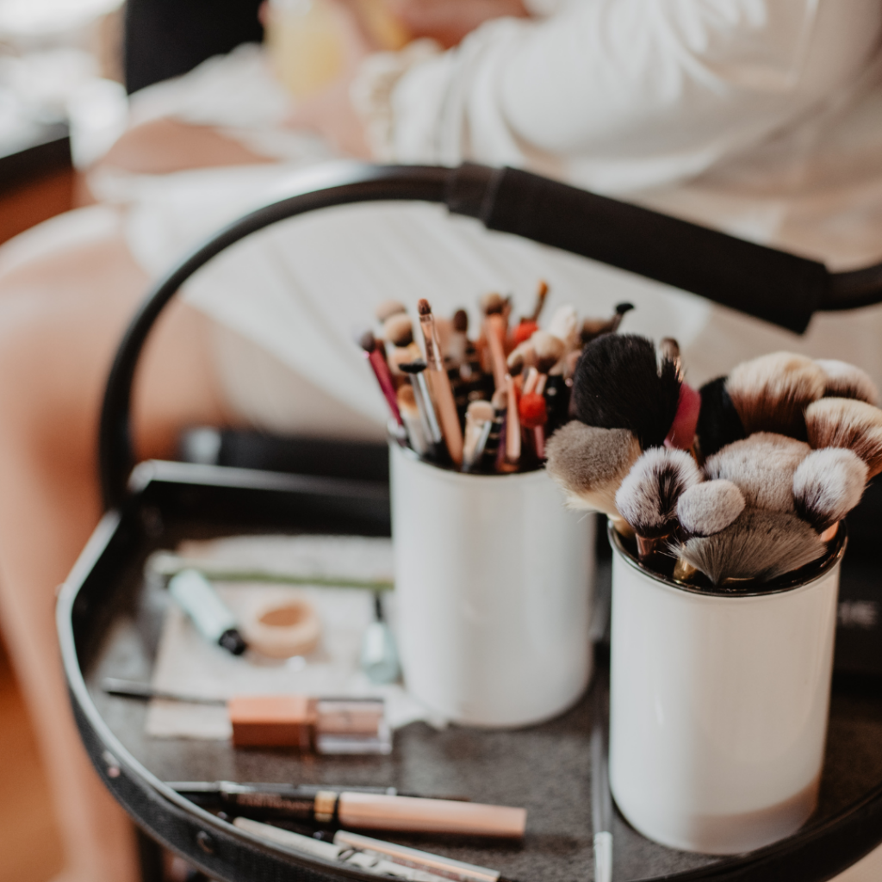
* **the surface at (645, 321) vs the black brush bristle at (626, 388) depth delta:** 31.1 cm.
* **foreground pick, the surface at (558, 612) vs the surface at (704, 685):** The surface at (704, 685).
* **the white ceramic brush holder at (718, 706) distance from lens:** 65.5 cm.
